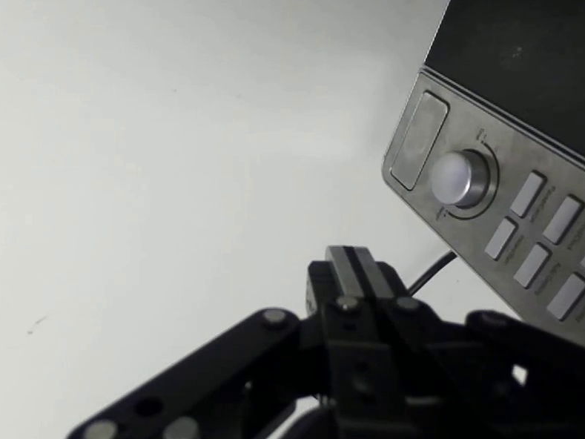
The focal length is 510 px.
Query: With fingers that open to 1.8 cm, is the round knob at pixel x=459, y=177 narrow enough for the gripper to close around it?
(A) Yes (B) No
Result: (B)
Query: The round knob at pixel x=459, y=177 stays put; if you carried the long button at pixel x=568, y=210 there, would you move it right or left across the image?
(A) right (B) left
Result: (B)
